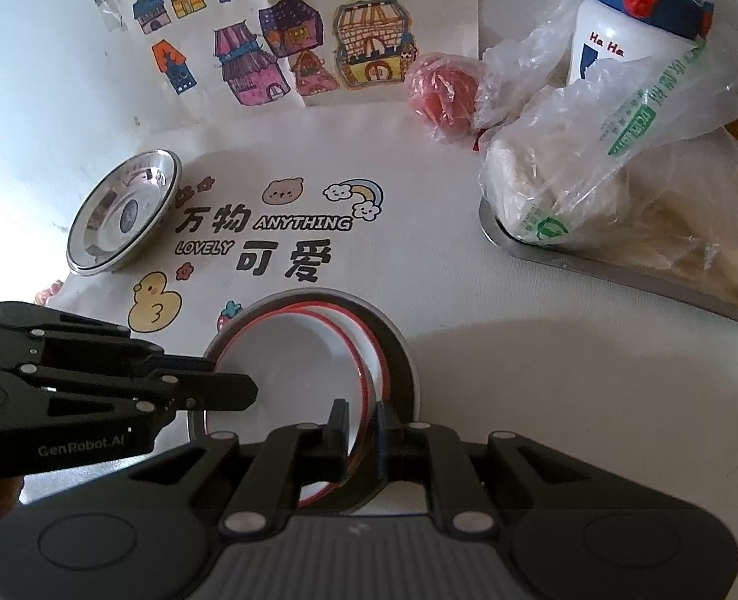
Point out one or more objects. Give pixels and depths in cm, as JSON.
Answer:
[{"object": "white bottle", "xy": [616, 41], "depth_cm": 17.9}, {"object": "steel dish", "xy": [405, 366], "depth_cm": 16.5}, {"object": "wrapped red fruit", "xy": [441, 90], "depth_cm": 27.6}, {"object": "printed cloth", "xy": [303, 224], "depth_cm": 30.8}, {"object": "metal tray", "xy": [616, 276], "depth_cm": 21.9}, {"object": "shiny steel bowl", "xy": [119, 219], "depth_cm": 36.4}]

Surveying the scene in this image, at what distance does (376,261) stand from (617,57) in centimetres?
23.5

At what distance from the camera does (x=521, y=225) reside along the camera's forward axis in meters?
0.222

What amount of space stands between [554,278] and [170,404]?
23.5 cm

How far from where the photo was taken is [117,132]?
18.37 inches

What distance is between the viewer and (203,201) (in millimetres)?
355

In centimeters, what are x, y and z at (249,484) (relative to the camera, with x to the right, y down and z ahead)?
(-2.3, 3.5, 6.6)

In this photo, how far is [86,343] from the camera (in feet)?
0.482

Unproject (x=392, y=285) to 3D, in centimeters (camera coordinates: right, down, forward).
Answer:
(1.6, -1.0, 26.3)

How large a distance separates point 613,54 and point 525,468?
0.271 m

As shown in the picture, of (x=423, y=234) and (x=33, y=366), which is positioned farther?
(x=423, y=234)

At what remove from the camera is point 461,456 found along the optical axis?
78mm

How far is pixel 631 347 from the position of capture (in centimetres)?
20.3

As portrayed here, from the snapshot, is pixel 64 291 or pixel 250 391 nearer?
pixel 250 391

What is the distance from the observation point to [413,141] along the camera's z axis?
13.02 inches

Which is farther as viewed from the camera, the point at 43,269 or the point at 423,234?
the point at 43,269

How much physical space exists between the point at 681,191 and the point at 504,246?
0.127m

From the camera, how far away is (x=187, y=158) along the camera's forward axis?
0.402 meters
